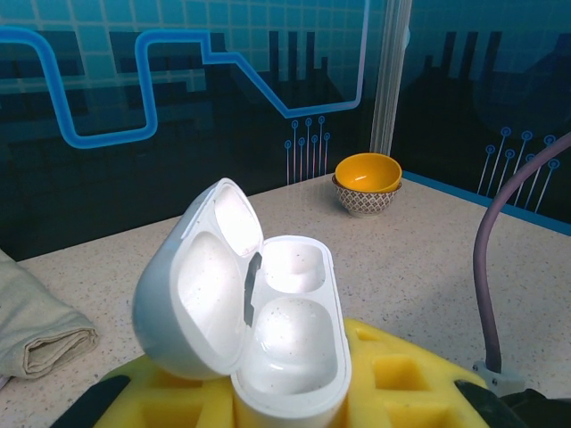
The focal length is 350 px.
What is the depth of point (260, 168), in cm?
69.5
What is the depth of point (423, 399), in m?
0.055
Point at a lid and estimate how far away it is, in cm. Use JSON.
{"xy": [191, 318], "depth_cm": 5.1}
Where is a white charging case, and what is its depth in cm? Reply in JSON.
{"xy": [238, 305], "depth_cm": 6.7}
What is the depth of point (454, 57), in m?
0.693
